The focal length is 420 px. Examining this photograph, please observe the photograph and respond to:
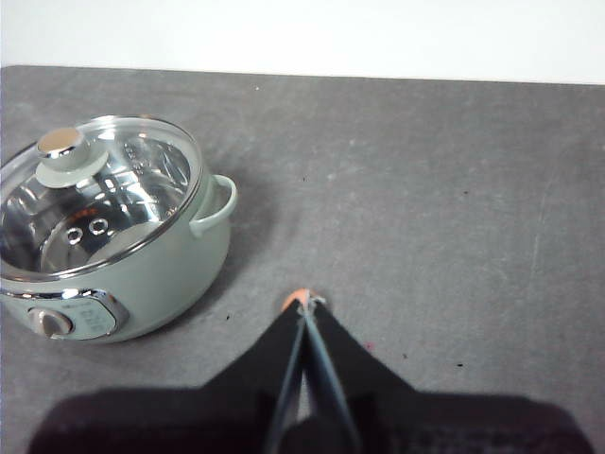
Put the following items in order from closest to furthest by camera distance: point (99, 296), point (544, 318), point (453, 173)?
point (99, 296) → point (544, 318) → point (453, 173)

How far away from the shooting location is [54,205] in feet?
1.592

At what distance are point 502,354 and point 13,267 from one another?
466mm

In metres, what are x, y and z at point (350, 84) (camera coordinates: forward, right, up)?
(0.757, 0.071, 0.251)

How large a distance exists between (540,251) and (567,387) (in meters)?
0.157

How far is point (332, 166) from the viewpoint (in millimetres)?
620

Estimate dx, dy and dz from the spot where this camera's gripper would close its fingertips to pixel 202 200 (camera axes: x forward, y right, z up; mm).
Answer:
(306, -109, 56)

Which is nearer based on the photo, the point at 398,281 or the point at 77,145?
the point at 77,145

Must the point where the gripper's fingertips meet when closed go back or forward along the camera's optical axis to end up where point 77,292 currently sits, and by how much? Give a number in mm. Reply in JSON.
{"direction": "forward", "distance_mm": 249}

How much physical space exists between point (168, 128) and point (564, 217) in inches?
18.79

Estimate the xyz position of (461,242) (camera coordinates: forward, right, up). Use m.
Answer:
(0.506, 0.179, -0.020)

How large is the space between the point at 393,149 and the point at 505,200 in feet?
0.563

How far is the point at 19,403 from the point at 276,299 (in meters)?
0.278

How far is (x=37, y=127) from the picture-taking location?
764 mm

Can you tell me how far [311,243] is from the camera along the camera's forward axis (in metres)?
0.530

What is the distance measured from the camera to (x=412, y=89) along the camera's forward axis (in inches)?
28.67

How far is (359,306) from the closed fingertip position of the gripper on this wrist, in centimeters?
35.0

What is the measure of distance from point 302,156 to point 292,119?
0.323 ft

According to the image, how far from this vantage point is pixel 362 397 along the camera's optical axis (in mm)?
68

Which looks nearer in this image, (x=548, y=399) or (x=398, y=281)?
(x=548, y=399)

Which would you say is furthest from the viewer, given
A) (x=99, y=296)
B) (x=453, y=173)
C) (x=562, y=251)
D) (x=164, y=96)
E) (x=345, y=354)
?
(x=164, y=96)

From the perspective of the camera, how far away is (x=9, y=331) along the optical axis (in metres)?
0.489

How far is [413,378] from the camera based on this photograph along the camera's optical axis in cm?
40.7

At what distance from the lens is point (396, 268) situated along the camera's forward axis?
0.492 m

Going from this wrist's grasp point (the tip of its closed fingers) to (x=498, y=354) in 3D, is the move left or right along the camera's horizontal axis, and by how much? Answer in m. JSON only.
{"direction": "right", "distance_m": 0.181}

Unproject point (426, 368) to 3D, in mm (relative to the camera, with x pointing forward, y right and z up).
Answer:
(412, 112, -138)

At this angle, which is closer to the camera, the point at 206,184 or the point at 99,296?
the point at 99,296
